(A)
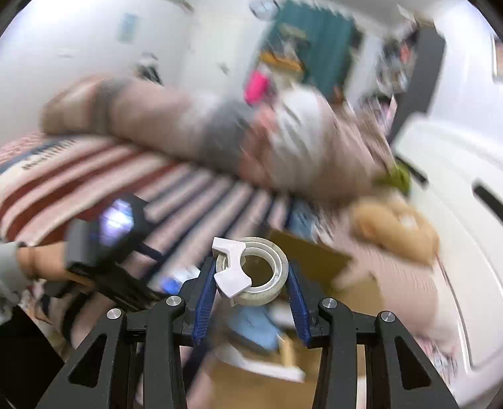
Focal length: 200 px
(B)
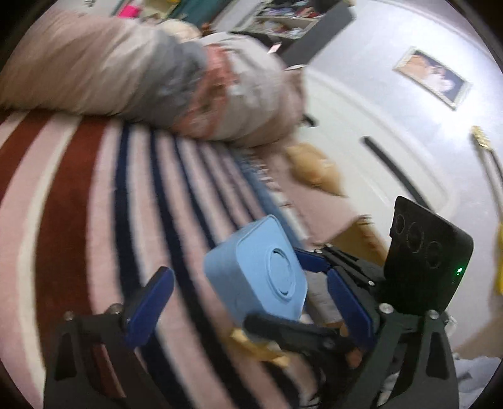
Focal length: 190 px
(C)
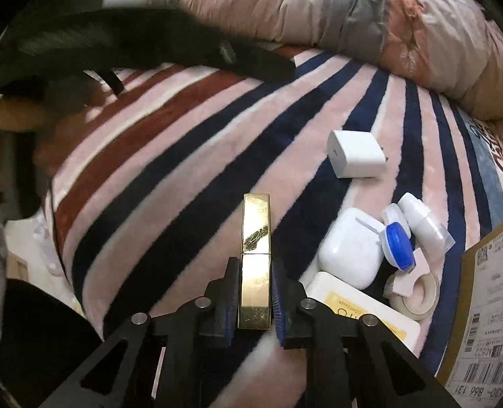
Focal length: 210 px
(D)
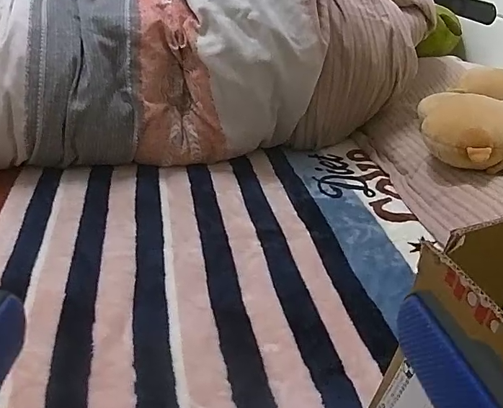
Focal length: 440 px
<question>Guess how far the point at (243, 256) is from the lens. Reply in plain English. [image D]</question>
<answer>I'd say 47.3cm.</answer>
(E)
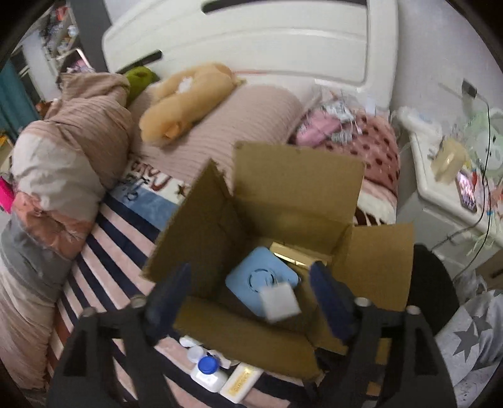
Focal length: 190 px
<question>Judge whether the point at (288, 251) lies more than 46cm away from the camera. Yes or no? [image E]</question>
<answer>No.</answer>
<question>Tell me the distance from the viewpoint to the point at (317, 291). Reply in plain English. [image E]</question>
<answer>Depth: 9.3cm.</answer>
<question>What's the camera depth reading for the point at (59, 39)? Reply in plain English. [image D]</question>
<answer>50.0cm or so.</answer>
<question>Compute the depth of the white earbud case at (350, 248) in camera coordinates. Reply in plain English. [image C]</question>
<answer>11.4cm from the camera.</answer>
